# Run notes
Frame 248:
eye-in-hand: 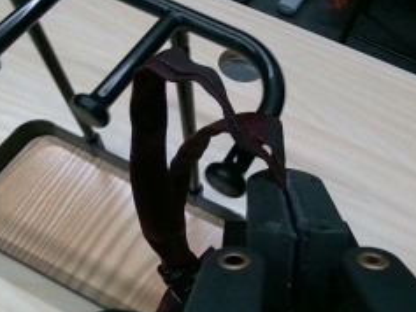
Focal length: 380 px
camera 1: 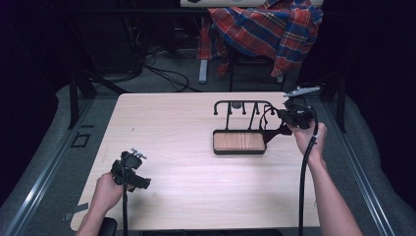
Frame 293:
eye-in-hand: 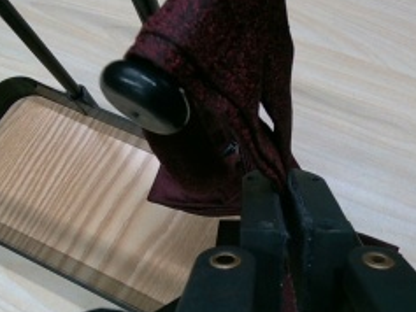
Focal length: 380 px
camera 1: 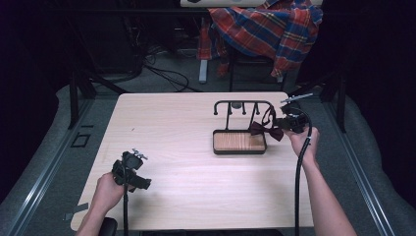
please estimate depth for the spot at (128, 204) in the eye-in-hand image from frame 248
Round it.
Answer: 12 inches
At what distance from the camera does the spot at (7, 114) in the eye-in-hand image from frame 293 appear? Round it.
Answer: 11 inches
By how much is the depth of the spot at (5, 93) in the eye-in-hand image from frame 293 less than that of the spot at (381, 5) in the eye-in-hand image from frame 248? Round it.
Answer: 44 inches
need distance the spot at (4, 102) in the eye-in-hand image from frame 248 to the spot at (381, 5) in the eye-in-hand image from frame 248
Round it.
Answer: 56 inches
